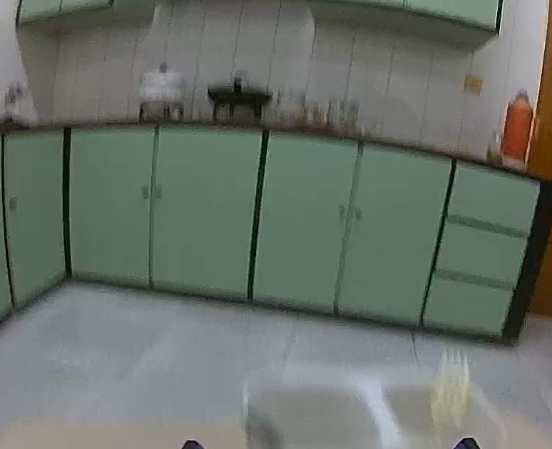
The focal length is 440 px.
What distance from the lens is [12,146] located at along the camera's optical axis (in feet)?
4.94

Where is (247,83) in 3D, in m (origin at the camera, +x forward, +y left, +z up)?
(1.920, 0.140, 0.643)

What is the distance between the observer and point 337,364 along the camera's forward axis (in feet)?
4.83

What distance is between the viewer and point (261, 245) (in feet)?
5.93

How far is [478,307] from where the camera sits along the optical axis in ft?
5.51

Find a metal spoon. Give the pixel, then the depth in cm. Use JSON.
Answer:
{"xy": [266, 440], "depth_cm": 19.4}

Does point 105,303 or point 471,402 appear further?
point 105,303

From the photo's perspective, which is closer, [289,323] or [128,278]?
[289,323]

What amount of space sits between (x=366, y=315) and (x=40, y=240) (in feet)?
4.83

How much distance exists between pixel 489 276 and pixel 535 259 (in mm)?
217

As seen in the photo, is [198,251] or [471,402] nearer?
[471,402]

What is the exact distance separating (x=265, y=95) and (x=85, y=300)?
3.958 feet

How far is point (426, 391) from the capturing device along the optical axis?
262mm

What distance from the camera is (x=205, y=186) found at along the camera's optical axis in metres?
1.80

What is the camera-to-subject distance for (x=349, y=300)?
178.3 cm

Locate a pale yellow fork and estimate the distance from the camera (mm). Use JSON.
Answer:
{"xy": [451, 392], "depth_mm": 258}

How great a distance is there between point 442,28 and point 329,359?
149.3 centimetres

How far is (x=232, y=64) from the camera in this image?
220.1 centimetres

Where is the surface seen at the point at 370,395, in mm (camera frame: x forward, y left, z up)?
(240, -55, -100)
